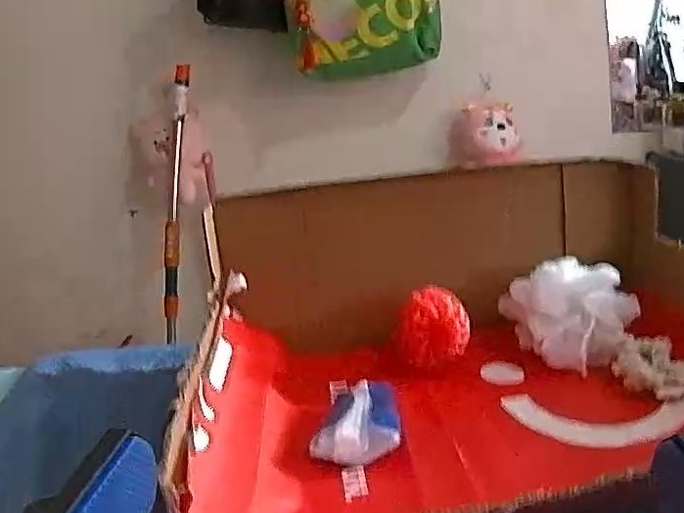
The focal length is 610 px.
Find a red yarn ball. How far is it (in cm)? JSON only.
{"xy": [433, 321], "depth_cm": 40.9}
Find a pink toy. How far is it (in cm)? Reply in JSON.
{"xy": [482, 131], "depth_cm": 132.2}
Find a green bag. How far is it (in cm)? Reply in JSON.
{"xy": [374, 16], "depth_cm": 116.5}
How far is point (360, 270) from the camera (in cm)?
46.9
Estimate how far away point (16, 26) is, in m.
1.210
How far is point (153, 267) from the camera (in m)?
1.410
